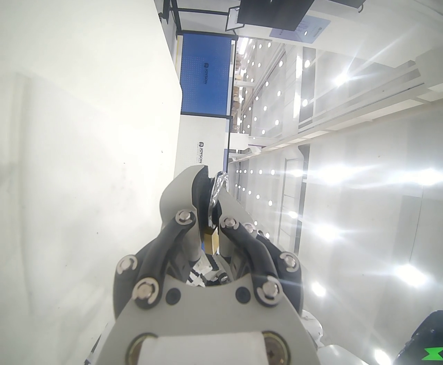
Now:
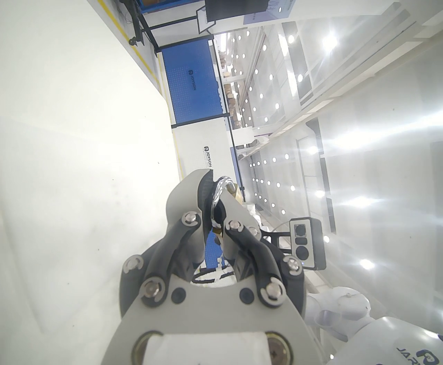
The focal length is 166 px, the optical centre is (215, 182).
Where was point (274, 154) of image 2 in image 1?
[261, 166]
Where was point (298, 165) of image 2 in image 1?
[281, 183]
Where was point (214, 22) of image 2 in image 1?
[242, 25]
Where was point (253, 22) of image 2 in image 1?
[278, 38]
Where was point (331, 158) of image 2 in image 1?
[311, 184]
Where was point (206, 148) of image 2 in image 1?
[201, 143]
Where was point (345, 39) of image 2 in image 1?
[355, 80]
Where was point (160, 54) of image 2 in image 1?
[180, 37]
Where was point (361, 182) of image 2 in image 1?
[333, 214]
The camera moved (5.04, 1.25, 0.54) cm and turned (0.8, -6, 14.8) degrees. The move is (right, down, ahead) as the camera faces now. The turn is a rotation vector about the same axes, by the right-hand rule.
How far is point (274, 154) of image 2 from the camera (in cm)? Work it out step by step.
Match in image 1: (261, 166)
Lens distortion: small
Corrected for the turn = (261, 166) rotated by (-0.8, 6, -14.8) degrees = (274, 154)
Parallax in x = 274 − 274 = 0 px, too small to triangulate
Depth ≈ 652.9 cm
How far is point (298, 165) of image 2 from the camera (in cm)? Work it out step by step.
Match in image 1: (281, 183)
Lens distortion: small
Corrected for the turn = (281, 183) rotated by (-0.8, 6, -14.8) degrees = (300, 165)
Parallax in x = 300 − 298 = 2 px, too small to triangulate
Depth ≈ 522.0 cm
